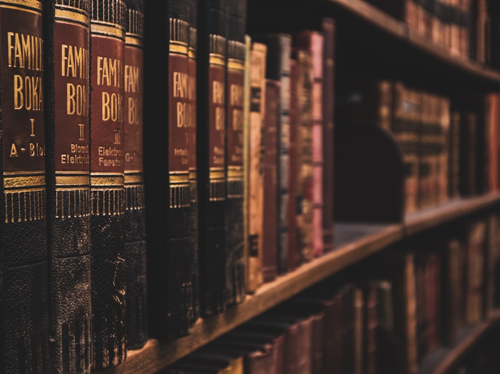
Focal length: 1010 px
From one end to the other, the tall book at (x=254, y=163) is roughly 20.3 cm.
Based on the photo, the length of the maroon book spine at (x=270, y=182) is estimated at 17.1 cm.
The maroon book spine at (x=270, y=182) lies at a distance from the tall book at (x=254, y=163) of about 4.7 cm.
